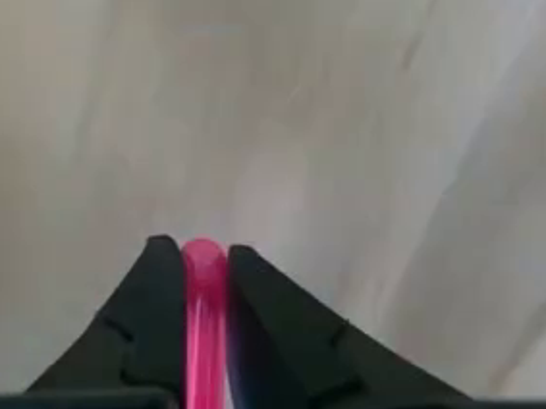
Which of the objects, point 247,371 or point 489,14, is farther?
point 489,14

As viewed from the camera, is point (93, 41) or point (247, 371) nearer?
point (247, 371)

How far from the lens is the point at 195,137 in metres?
0.124

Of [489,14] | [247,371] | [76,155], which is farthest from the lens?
[76,155]

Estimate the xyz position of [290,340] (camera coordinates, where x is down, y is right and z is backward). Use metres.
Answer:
(0.015, 0.002, -0.074)

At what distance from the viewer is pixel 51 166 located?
0.130m

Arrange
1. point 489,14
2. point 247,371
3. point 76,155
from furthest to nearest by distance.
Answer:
point 76,155 > point 489,14 > point 247,371

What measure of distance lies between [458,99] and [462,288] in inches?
1.67

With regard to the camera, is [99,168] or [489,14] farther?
[99,168]

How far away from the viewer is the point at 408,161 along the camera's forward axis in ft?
0.403

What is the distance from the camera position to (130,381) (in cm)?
6.1

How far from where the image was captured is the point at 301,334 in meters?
0.075

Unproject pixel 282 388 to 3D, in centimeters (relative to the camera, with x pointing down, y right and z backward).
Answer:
(2.0, 0.1, -7.1)

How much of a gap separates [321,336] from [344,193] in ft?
0.186

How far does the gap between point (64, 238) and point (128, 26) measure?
0.055m

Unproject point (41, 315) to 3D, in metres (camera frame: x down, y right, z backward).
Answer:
(0.029, -0.060, -0.156)

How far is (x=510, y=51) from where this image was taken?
110mm

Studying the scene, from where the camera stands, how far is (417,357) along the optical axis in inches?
5.91

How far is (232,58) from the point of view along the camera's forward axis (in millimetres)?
114

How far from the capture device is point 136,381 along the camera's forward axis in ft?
0.201

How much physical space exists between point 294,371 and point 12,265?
10.4cm

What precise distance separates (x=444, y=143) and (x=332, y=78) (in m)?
0.024

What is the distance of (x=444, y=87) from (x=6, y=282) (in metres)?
0.111
